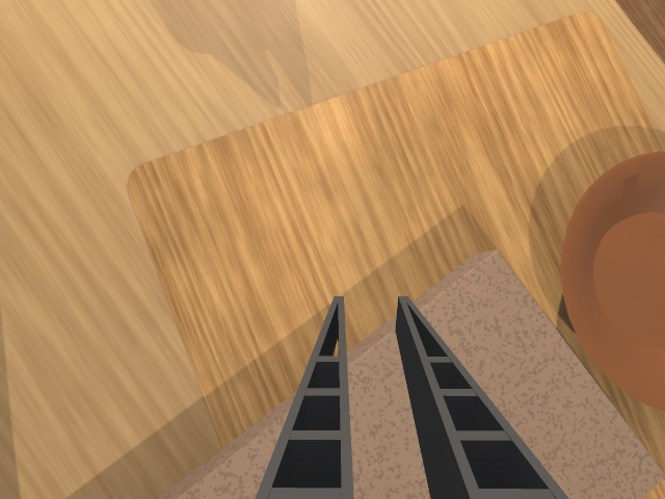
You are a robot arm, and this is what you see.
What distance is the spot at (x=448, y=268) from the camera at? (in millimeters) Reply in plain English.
In this image, the depth of the spot at (x=448, y=268) is roughly 203 millimeters.
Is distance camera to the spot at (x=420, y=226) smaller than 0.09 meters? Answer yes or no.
no
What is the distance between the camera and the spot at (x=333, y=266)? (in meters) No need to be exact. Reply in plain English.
In camera coordinates, the spot at (x=333, y=266) has a depth of 0.20 meters.
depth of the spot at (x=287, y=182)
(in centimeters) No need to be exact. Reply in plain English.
Looking through the camera, the spot at (x=287, y=182) is about 20 centimeters away.
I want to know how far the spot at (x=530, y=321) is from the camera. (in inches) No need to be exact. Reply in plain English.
The distance between the lens and the spot at (x=530, y=321) is 7 inches.
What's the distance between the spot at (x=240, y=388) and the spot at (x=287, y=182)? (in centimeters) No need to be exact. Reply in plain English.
The estimated distance from the spot at (x=287, y=182) to the spot at (x=240, y=388) is 11 centimeters.
